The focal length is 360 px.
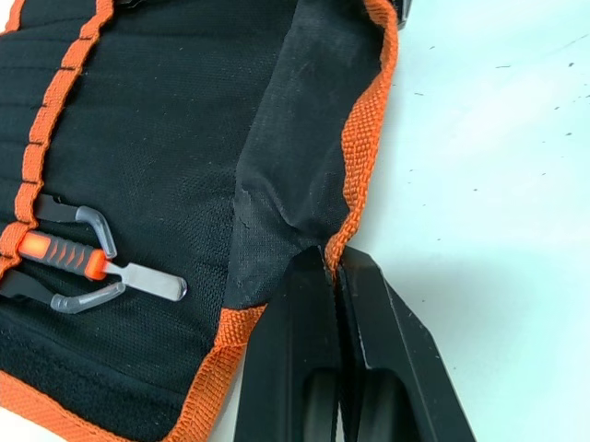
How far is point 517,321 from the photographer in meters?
0.092

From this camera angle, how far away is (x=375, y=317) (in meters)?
0.066

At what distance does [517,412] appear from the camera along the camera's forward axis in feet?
0.286

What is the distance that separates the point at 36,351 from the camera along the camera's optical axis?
12.3cm

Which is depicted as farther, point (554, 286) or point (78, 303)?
point (78, 303)

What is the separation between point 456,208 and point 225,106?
8.4 cm

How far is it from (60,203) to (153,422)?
89 mm

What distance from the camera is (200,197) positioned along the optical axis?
0.387 feet

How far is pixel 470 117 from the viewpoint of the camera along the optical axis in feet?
0.365

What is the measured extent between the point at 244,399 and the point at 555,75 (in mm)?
122

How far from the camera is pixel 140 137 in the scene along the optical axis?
138mm

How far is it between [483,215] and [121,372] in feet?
0.388

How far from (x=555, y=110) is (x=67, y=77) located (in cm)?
18.4

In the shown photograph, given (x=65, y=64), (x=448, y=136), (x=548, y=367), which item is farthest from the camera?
(x=65, y=64)

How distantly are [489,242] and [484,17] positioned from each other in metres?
0.074

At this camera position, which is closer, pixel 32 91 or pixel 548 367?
pixel 548 367

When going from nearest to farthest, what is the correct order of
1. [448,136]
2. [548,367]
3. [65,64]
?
[548,367] → [448,136] → [65,64]

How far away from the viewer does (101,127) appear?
0.146 meters

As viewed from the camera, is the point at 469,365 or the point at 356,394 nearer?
the point at 356,394

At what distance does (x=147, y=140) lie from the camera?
13.6 cm

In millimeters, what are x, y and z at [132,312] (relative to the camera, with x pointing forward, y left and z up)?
(117, 53, -30)

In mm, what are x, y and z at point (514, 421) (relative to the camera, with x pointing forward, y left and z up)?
(87, -53, -49)

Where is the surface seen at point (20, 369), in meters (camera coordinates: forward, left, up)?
(0.123, 0.094, -0.051)
